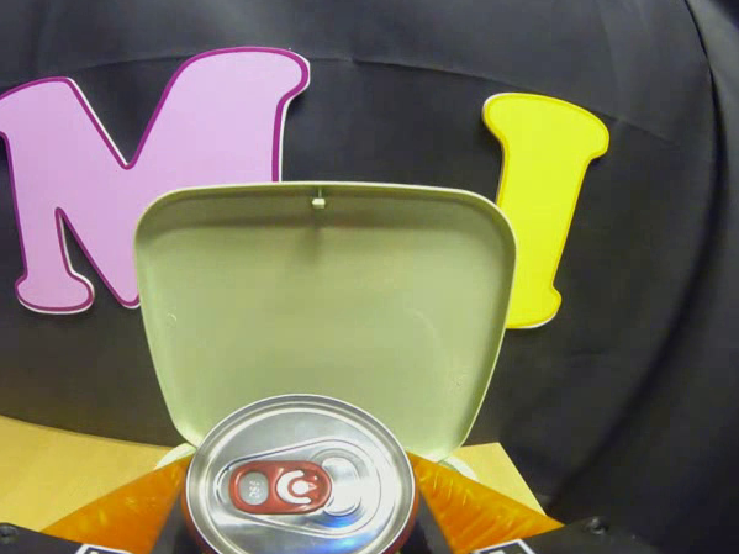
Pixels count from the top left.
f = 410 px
Query: what depth is pixel (93, 374) at
In inches, please.
Result: 16.7 inches.
Query: Say how far pixel (350, 491) is from pixel (88, 260). In inches, please.
Result: 16.0 inches.
Query: Quick one: depth of pixel (191, 173)? In inches, please.
Result: 13.2 inches.
Query: Which of these two is further from the camera: pixel (88, 260), pixel (350, 491)?
Result: Pixel (88, 260).
Query: How far does the camera sit from pixel (72, 195)? In inches, please.
Result: 12.3 inches.
Query: Estimate the camera's range to pixel (91, 321). In inches, please.
Result: 15.1 inches.
Query: What's the as-the-crow-flies distance from pixel (191, 173) to pixel (93, 374)? In inches, please.
Result: 13.5 inches.
